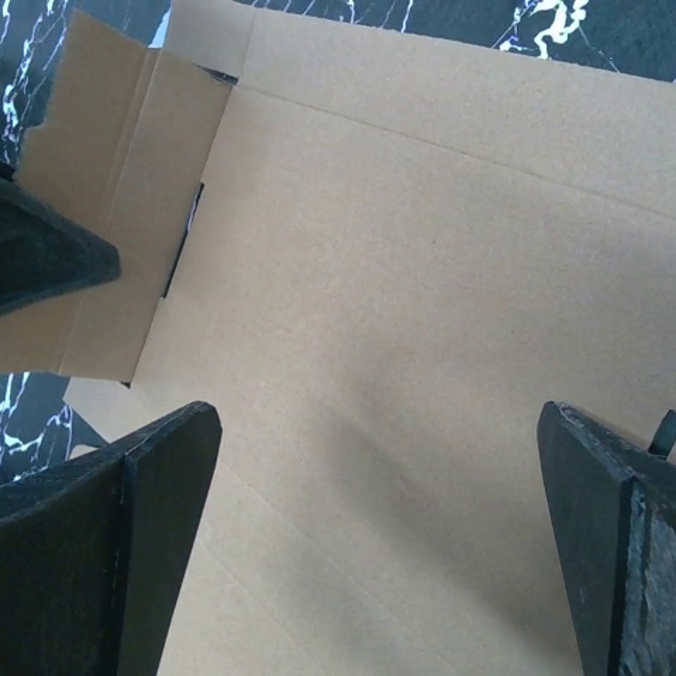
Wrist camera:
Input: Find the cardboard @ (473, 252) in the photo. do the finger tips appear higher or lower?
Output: Lower
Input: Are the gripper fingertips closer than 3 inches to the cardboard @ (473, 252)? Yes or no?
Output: Yes
